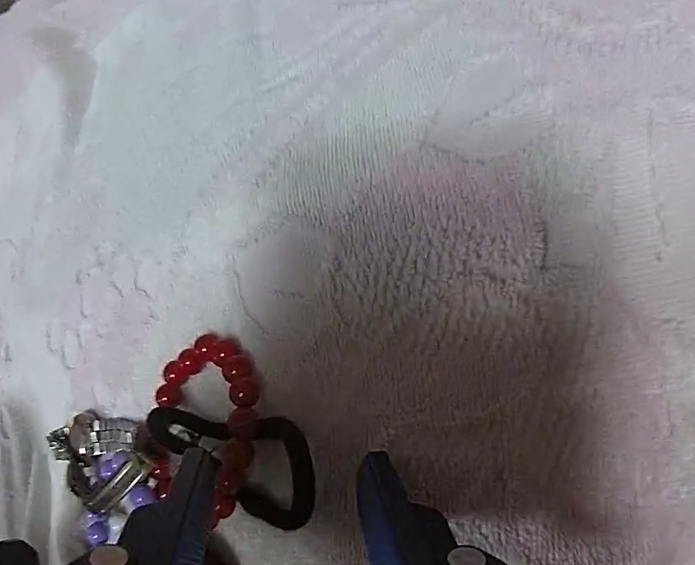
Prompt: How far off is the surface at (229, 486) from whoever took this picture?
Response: 0.139 m

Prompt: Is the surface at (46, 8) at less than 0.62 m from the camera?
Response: yes

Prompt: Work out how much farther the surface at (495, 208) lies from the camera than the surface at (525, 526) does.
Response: 0.027 m

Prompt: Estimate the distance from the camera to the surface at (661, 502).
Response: 0.087 m

